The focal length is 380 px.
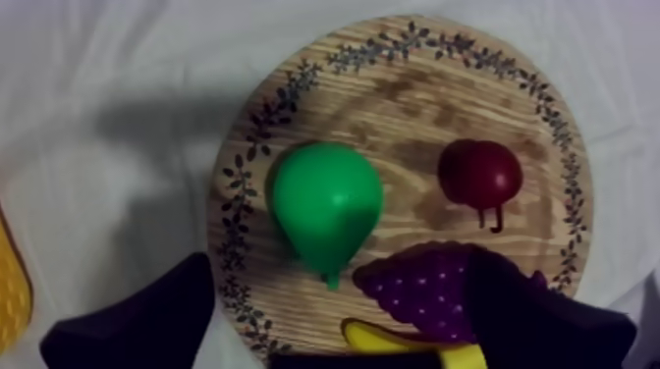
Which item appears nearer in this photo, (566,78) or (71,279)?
(71,279)

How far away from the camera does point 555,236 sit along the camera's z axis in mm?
290

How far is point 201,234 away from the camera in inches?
10.49

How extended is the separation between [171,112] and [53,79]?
12.0cm

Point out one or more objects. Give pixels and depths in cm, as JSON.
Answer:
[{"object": "pear", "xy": [326, 207], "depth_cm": 21.6}, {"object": "board", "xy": [393, 89], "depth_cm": 27.0}]

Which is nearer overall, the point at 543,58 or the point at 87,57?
the point at 87,57

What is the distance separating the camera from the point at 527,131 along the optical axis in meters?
0.282

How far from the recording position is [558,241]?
11.42 inches

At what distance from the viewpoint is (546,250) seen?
0.291 m

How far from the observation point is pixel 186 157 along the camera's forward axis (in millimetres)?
262

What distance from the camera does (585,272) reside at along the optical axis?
0.303 metres

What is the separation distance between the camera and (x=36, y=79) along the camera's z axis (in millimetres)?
243

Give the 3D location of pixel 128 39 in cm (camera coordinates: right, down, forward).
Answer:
(-15.8, -11.6, 25.2)

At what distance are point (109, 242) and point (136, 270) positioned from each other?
3.1cm

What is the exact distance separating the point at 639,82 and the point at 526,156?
0.661 ft

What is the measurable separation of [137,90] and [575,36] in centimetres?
39.3

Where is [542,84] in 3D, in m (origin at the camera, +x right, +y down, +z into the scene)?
(0.180, -0.087, 0.277)

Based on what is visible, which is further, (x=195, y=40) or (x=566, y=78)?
(x=566, y=78)
